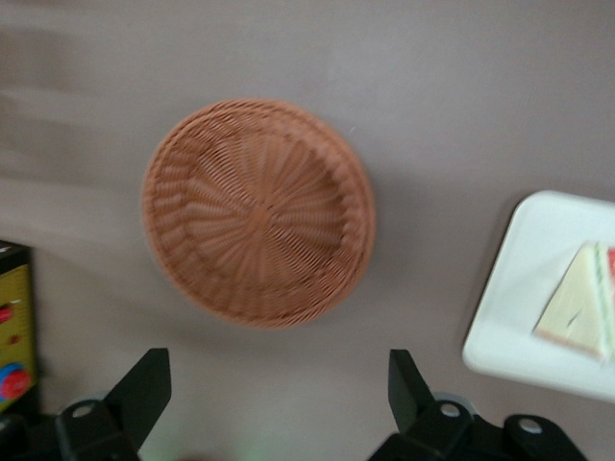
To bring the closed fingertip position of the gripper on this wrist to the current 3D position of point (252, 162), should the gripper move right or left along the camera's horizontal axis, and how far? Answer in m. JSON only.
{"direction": "left", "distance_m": 0.063}

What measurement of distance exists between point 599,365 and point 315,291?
414 mm

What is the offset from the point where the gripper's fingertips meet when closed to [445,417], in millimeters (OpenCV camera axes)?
(49, -3, -63)

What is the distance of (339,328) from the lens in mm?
557

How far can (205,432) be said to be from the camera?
65.1 centimetres

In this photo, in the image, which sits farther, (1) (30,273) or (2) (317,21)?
(1) (30,273)

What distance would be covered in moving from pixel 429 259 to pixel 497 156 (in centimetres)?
15.6

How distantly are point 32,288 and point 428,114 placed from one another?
647mm

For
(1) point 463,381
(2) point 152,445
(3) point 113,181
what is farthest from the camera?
(2) point 152,445

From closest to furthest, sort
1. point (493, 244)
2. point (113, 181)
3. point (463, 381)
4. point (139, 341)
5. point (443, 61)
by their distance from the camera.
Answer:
1. point (443, 61)
2. point (493, 244)
3. point (113, 181)
4. point (463, 381)
5. point (139, 341)

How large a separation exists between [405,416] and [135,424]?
8.8 cm

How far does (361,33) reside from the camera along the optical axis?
433 millimetres

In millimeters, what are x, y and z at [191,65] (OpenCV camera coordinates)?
(-149, -213, 466)

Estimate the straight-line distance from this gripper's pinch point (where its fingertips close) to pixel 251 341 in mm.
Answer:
440

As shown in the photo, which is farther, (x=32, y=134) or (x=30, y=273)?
(x=30, y=273)

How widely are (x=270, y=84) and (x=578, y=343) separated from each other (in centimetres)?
54.3

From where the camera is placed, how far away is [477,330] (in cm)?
52.7

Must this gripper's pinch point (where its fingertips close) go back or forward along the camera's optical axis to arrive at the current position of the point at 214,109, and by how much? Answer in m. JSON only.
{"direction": "forward", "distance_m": 0.259}

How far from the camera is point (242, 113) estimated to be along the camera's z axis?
16.92 inches

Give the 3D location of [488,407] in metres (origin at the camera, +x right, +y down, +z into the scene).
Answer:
(0.274, 0.265, 0.569)

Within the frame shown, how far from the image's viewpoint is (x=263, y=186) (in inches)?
19.34

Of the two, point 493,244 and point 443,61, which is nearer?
point 443,61

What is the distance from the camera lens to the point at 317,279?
51.2 centimetres

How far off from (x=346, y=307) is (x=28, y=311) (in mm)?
507

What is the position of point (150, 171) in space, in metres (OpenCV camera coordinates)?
(-0.195, -0.078, 0.454)

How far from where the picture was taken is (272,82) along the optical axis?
0.460 meters

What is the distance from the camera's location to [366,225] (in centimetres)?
44.1
